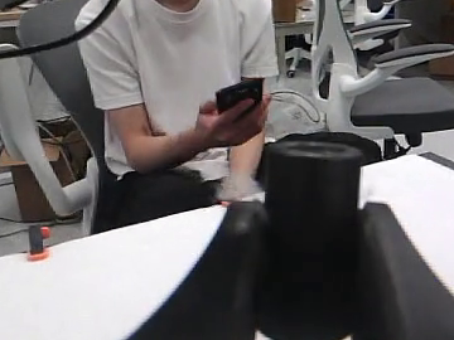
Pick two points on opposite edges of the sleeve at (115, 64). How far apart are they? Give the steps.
True size ≈ 8.1 cm
Edge pixels: (87, 72), (132, 60)
Size in the image = sqrt((132 - 87)^2 + (72 - 60)^2) = 47 px
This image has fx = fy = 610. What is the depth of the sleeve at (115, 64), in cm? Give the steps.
Distance from the camera = focal length * true size / size in the image = 610 * 8.1 / 47 = 105.1 cm
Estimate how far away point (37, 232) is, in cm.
58.2
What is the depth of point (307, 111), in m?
2.324
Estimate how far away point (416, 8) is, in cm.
365.9
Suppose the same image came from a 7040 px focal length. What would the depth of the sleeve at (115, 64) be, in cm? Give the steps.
Distance from the camera = focal length * true size / size in the image = 7040 * 8.1 / 47 = 1213.3 cm
